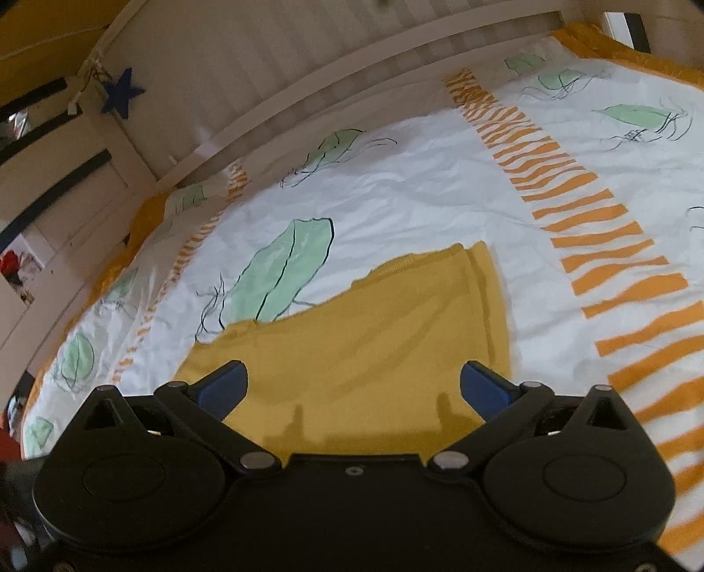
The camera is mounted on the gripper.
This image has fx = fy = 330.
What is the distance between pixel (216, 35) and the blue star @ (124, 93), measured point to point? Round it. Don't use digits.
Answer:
twenty inches
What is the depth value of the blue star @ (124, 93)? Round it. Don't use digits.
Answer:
thirty-seven inches
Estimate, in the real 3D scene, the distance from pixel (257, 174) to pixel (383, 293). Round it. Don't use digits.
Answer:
thirty-seven inches
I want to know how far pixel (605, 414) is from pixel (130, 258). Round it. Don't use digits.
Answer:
fifty-one inches
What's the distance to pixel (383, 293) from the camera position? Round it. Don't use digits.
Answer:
twelve inches
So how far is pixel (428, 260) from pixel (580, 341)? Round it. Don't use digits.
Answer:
seven inches
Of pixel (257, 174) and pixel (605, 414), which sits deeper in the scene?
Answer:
pixel (257, 174)
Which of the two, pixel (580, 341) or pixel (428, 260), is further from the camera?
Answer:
pixel (428, 260)
